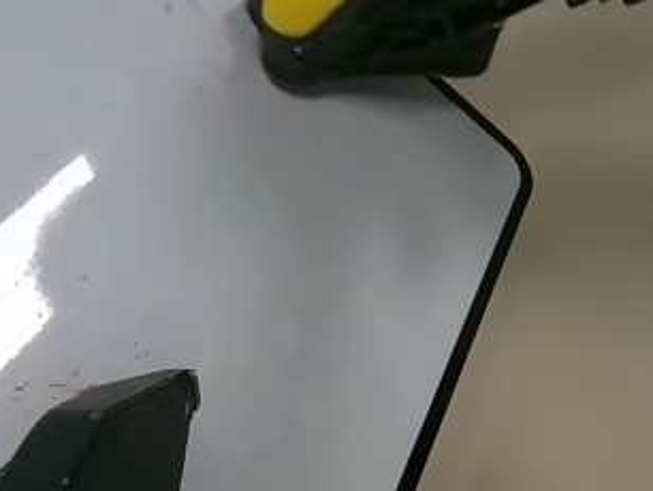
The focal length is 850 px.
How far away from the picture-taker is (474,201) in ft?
0.820

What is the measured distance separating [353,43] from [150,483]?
0.144m

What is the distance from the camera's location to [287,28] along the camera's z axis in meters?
0.214

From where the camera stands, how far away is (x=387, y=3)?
198 mm

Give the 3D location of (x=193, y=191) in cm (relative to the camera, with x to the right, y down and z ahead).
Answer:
(-3.1, -1.2, 20.2)

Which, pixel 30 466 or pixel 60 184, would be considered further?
pixel 60 184

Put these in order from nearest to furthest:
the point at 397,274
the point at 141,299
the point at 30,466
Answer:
the point at 30,466
the point at 141,299
the point at 397,274

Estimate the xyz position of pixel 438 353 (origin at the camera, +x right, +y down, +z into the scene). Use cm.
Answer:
(2.9, 2.8, 21.5)

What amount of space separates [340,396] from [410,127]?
0.093 meters

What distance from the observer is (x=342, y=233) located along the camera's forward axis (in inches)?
8.58

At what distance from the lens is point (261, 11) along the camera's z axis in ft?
0.719

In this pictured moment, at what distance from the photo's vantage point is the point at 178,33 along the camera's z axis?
0.224 m

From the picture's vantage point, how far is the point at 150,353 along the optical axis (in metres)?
0.177

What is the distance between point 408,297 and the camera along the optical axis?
21.9 centimetres

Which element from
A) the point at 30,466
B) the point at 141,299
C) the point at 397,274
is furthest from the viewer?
the point at 397,274

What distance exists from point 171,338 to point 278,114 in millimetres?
74

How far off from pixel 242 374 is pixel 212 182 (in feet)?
0.160

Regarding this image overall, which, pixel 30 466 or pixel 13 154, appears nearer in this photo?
pixel 30 466

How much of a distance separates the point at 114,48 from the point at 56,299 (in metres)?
0.069

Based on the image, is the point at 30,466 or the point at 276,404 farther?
the point at 276,404

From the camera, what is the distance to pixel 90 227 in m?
0.184

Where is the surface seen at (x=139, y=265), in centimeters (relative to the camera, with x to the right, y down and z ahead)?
(-4.0, 0.5, 18.5)

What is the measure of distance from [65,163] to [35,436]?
0.401 feet
